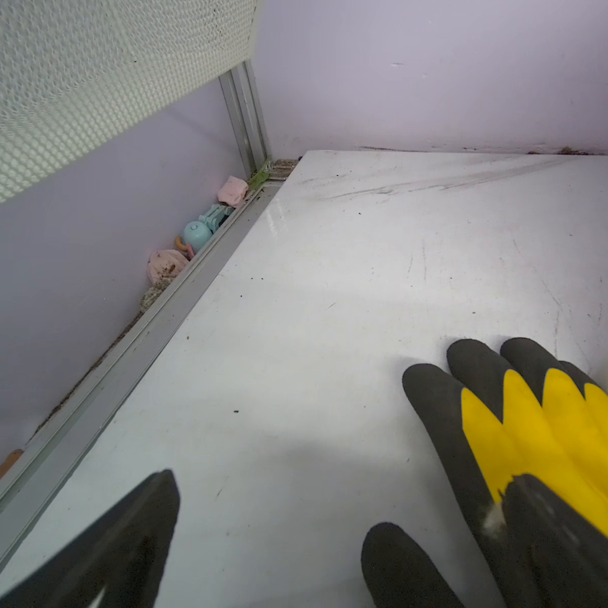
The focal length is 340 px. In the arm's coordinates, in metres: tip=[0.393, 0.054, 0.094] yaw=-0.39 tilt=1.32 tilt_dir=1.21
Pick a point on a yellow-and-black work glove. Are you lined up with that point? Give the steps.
Yellow-and-black work glove: pixel (577, 437)
Where the gripper would land if lowered straight down: (362, 558)
Error right in the image: about 0.098 m
Error up in the image: about 0.037 m
Image right, in the arm's axes = (cos(yaw), sin(yaw)) = (cos(-0.39), sin(-0.39)) = (0.925, -0.380)
Image up, in the arm's axes = (-sin(yaw), cos(yaw)) = (0.380, 0.925)
Move = error right * image right + error up * image up = 0.098 * (0.925, -0.380) + 0.037 * (0.380, 0.925) = (0.105, -0.003) m
New position = tip + move = (0.393, 0.054) + (0.105, -0.003) = (0.498, 0.051) m
Distance to move = sqrt(0.105^2 + (-0.003)^2) = 0.105 m
Lined up (within 0.02 m)? 0.105 >= 0.02, so no
